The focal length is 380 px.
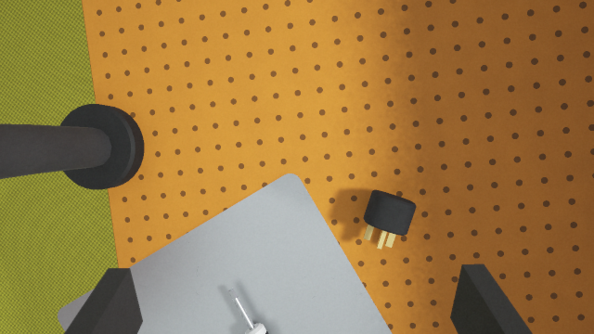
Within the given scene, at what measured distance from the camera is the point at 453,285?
373 mm

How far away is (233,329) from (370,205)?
203mm

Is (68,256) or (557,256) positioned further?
(68,256)

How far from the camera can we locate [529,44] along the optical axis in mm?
351

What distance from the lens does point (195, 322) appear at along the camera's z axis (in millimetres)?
408

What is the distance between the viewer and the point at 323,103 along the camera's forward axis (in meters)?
0.378

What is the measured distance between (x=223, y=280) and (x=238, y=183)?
0.106 meters

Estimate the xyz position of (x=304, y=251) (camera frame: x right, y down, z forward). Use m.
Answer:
(0.008, 0.088, 0.389)

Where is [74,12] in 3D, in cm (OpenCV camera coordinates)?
(-78.7, -54.7, 133.1)

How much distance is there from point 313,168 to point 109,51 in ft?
0.827

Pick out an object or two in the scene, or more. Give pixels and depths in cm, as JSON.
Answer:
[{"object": "charger", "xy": [388, 216], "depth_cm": 33.6}]

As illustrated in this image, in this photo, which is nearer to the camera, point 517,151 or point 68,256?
point 517,151

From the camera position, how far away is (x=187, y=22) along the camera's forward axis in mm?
390

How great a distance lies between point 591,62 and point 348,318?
336 millimetres

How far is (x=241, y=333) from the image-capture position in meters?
0.402

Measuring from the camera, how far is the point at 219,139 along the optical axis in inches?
15.49

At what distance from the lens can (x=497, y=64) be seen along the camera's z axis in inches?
13.99
